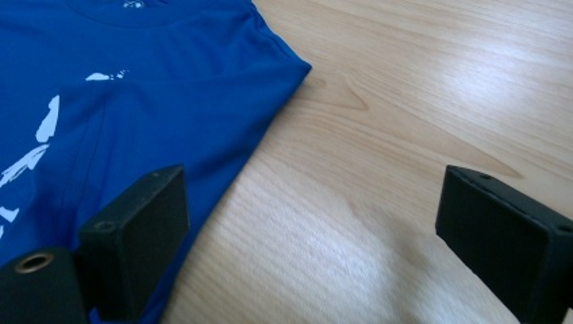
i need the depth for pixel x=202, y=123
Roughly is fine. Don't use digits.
One hundred forty millimetres.

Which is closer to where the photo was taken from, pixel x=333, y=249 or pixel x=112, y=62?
Pixel x=333, y=249.

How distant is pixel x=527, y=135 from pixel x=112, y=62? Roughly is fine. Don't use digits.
Two hundred eighteen millimetres.

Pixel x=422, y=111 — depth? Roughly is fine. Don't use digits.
One hundred forty-five millimetres.

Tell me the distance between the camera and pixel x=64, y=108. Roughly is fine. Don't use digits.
One hundred fifty-one millimetres.

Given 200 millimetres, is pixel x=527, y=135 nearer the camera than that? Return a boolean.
True

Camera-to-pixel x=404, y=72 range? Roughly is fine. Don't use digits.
One hundred fifty-eight millimetres.

